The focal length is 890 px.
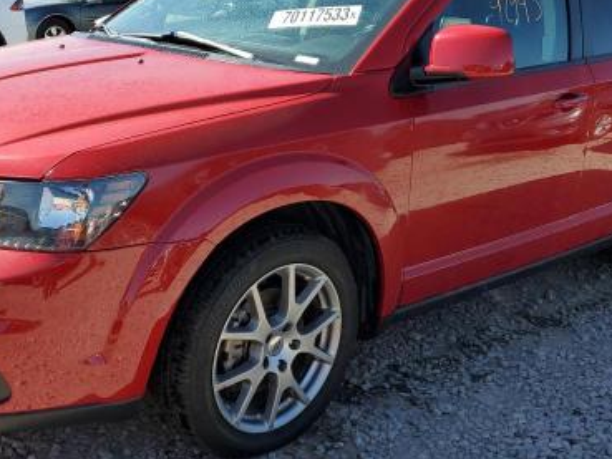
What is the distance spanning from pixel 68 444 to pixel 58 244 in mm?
975

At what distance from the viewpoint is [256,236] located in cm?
280

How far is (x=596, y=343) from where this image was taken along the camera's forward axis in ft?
14.0

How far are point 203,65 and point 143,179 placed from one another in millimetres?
806

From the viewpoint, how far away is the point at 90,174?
241 centimetres

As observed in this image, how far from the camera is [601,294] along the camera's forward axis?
16.2 ft

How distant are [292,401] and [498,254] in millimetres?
1158

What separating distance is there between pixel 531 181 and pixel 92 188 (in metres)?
2.04

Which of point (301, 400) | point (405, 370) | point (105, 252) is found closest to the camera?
point (105, 252)

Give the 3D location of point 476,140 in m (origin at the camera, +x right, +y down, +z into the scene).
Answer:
(0.66, -0.35, 3.43)

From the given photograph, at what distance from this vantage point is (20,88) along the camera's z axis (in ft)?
9.54

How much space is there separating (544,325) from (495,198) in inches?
43.6

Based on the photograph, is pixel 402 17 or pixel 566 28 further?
pixel 566 28

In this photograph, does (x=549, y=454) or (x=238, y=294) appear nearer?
(x=238, y=294)

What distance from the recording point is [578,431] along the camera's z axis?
11.3 ft

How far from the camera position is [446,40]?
3.06 meters

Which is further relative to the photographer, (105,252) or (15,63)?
(15,63)

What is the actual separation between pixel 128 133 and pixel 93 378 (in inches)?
27.9

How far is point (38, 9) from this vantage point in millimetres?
13444

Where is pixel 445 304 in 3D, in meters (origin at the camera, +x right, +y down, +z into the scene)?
(0.55, 0.30, 3.57)

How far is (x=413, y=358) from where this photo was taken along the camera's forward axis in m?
3.93

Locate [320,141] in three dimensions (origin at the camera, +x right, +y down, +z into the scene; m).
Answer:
(0.05, -0.29, 2.90)

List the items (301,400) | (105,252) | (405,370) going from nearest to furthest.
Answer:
(105,252)
(301,400)
(405,370)
